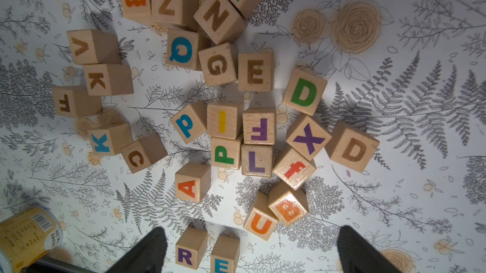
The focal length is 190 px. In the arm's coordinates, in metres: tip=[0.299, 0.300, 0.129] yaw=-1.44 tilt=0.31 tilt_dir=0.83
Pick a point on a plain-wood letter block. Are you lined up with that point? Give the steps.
Plain-wood letter block: at (351, 147)
Spot straight below the gripper: (269, 166)
Error right in the image ≈ 0.069 m
Error up in the image ≈ 0.022 m
Image right, in the arm's axes = (cos(yaw), sin(yaw)) = (cos(-1.44), sin(-1.44)) = (0.130, -0.991)
Image up, in the arm's axes = (-sin(yaw), cos(yaw)) = (0.991, 0.130)
Move = error right * image right + error up * image up = 0.069 * (0.130, -0.991) + 0.022 * (0.991, 0.130) = (0.031, -0.066) m
New position = tip + move = (0.299, 0.300) + (0.031, -0.066) = (0.330, 0.234) m
Distance to move = sqrt(0.031^2 + (-0.066)^2) = 0.073 m
Lined up (within 0.02 m)? 0.073 >= 0.02, so no
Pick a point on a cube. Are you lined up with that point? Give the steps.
Cube: at (192, 177)
Spot straight below the gripper: (269, 166)
Error right in the image ≈ -0.081 m
Error up in the image ≈ -0.019 m
Image right, in the arm's axes = (cos(yaw), sin(yaw)) = (cos(-1.44), sin(-1.44)) = (0.130, -0.991)
Image up, in the arm's axes = (-sin(yaw), cos(yaw)) = (0.991, 0.130)
Move = error right * image right + error up * image up = -0.081 * (0.130, -0.991) + (-0.019) * (0.991, 0.130) = (-0.029, 0.078) m
New position = tip + move = (0.299, 0.300) + (-0.029, 0.078) = (0.270, 0.378) m
Distance to move = sqrt((-0.029)^2 + 0.078^2) = 0.083 m
Lined up (within 0.02 m)? 0.083 >= 0.02, so no
